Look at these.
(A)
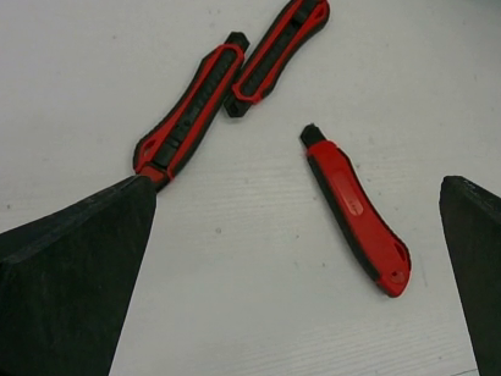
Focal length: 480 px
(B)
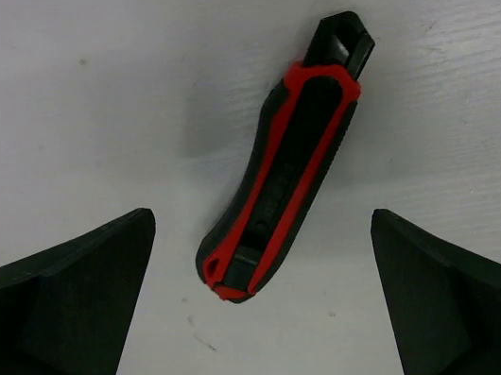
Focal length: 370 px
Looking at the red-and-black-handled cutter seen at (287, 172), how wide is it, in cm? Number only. 3.3
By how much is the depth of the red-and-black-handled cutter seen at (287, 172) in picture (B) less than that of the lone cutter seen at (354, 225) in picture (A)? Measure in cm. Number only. 23.6
